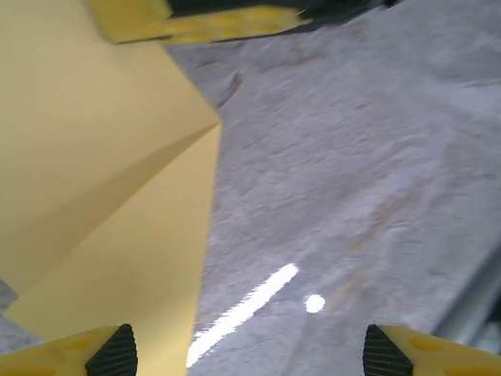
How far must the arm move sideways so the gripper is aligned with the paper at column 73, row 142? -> 6.1cm left
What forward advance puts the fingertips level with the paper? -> 5.9cm
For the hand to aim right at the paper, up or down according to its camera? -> up
